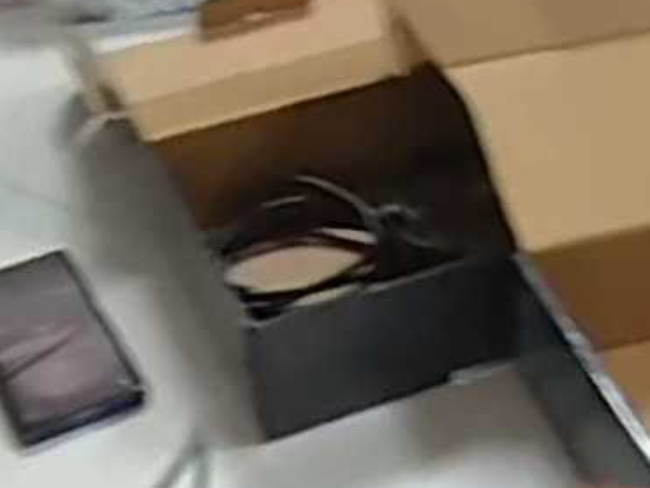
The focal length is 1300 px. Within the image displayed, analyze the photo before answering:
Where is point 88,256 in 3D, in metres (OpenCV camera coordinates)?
(-0.157, 0.008, 0.869)

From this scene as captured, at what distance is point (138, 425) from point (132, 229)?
19.3 centimetres

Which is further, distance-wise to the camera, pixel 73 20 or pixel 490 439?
pixel 73 20

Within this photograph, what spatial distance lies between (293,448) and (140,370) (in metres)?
0.13

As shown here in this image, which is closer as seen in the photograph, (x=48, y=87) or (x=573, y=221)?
(x=573, y=221)

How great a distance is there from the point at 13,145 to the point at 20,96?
3.14 inches

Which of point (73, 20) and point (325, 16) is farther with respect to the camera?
point (73, 20)

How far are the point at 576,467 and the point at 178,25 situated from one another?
0.63m

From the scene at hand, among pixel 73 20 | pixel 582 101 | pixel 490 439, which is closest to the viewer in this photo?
pixel 490 439

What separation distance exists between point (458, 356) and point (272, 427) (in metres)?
0.11

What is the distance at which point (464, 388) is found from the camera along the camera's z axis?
704mm

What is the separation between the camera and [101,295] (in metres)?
0.82

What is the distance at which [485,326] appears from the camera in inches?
28.49

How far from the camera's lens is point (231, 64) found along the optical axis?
3.723 ft

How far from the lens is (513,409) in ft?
2.27

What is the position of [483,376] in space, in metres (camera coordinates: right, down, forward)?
(0.089, 0.074, 0.727)

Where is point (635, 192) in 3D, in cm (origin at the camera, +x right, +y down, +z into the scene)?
(22.3, -3.7, 93.2)

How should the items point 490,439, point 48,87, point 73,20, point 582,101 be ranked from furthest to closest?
point 73,20, point 48,87, point 582,101, point 490,439

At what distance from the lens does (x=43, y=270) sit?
851mm

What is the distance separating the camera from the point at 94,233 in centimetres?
88.4

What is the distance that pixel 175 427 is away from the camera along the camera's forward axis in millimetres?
716

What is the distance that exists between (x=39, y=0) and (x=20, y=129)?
25.3 cm

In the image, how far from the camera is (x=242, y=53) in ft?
3.71
